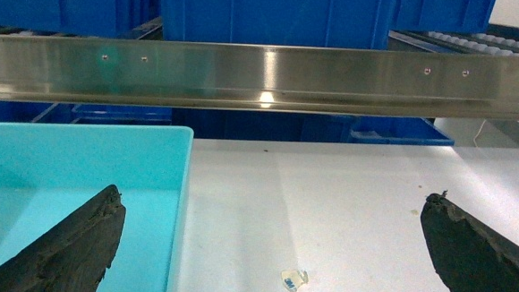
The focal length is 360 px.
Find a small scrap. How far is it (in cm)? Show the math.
Pixel: (293, 279)
Edge pixels: (282, 281), (307, 281)
Span in the image = 307 − 282 = 25 px
Real span ≈ 2.7 cm
Depth = focal length × real span ÷ span in the image = 360 × 2.7 ÷ 25 = 38.9 cm
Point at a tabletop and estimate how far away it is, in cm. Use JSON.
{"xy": [348, 209], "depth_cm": 48.3}
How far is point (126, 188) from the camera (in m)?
0.484
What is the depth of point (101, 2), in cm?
63.3
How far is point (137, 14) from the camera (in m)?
0.677
